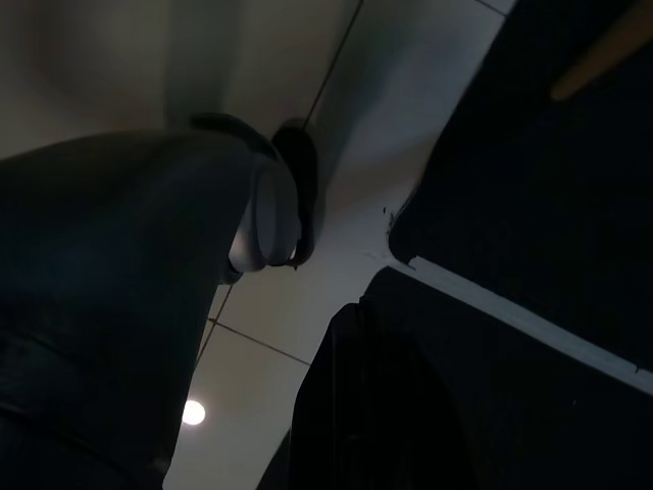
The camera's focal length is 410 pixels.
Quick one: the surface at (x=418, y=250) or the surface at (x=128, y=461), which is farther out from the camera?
surface at (x=418, y=250)

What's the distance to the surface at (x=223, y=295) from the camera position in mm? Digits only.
618

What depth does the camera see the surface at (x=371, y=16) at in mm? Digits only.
524

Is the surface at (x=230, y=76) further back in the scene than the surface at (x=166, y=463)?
yes

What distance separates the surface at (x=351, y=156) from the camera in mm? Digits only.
563

